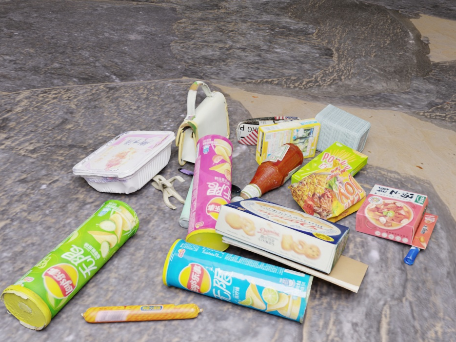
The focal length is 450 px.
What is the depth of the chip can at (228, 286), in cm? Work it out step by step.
Edge pixels: (165, 259), (308, 298)
Real size parallel to the image plane ~ 21.8 cm
Size in the image = sqrt((308 - 165)**2 + (298 - 259)**2) = 148 px
Distance = focal length * real size / size in the image = 450 * 21.8 / 148 = 66.3 cm
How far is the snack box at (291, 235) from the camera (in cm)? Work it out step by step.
Edge pixels: (220, 208), (342, 252)
Real size parallel to the image plane ~ 20.8 cm
Size in the image = sqrt((342 - 220)**2 + (252 - 208)**2) = 130 px
Distance = focal length * real size / size in the image = 450 * 20.8 / 130 = 72.0 cm
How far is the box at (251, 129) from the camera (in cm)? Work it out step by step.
Edge pixels: (236, 126), (298, 119)
Real size parallel to the image plane ~ 14.2 cm
Size in the image = sqrt((298 - 236)**2 + (126 - 119)**2) = 62 px
Distance = focal length * real size / size in the image = 450 * 14.2 / 62 = 103.1 cm
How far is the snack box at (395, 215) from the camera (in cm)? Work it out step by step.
Edge pixels: (361, 205), (421, 221)
Real size parallel to the image plane ~ 11.5 cm
Size in the image = sqrt((421 - 361)**2 + (221 - 205)**2) = 62 px
Distance = focal length * real size / size in the image = 450 * 11.5 / 62 = 83.5 cm
